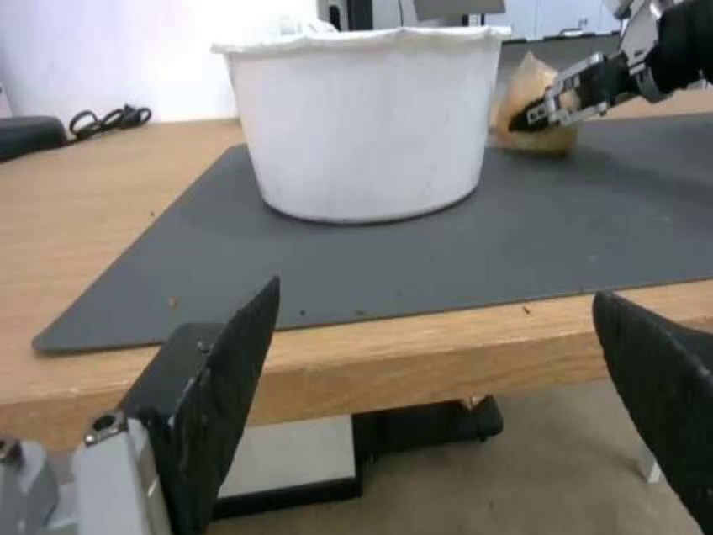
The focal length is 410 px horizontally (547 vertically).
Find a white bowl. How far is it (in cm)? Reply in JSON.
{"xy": [366, 123], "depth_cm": 26.3}
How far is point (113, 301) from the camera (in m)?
0.225
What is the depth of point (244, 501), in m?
1.077
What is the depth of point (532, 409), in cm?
134.8
